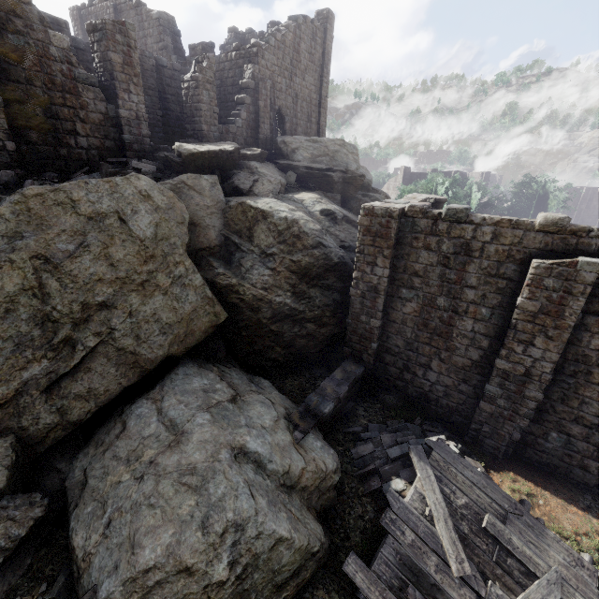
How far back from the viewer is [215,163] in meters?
14.3

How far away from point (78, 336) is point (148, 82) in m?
17.9

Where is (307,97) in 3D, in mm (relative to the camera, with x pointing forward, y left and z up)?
(25547, -679, 17204)

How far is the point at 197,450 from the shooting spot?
693 centimetres

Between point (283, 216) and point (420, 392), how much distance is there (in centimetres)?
867

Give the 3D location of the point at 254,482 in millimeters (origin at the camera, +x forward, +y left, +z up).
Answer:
(6520, 988, -3983)

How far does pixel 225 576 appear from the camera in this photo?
5355 millimetres

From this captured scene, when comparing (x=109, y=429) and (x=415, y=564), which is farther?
(x=109, y=429)

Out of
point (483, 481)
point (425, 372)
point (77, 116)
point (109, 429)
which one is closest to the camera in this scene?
point (483, 481)

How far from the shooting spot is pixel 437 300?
9.93 m

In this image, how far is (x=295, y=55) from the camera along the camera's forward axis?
22.8m

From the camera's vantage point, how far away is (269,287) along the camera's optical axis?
11.7 m

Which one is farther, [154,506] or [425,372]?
[425,372]

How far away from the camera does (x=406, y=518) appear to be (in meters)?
6.79

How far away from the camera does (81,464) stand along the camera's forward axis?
300 inches

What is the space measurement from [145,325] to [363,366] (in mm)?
7915

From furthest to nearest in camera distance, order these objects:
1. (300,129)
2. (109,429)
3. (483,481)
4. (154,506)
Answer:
(300,129) → (109,429) → (483,481) → (154,506)

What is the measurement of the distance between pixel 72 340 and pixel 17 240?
116 inches

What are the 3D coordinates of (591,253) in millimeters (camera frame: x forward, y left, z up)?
(7441, -7267, 1151)

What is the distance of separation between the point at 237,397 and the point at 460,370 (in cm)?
752

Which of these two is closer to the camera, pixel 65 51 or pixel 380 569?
pixel 380 569

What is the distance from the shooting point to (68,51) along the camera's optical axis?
1125cm

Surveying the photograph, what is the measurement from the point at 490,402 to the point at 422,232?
5.86 metres
